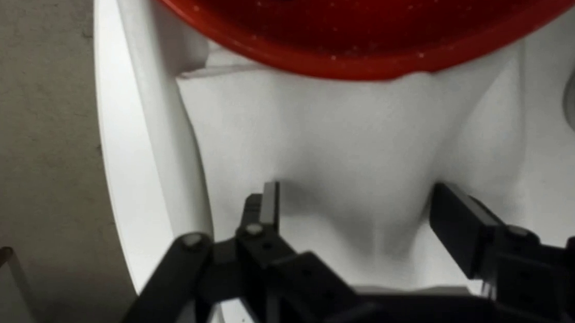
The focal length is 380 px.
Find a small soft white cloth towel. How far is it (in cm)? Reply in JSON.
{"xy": [357, 141], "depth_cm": 14.8}
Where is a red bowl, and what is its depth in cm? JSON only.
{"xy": [382, 28], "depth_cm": 12.9}
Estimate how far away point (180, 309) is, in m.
0.086
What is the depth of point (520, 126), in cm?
15.4
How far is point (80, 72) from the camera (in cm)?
96.7
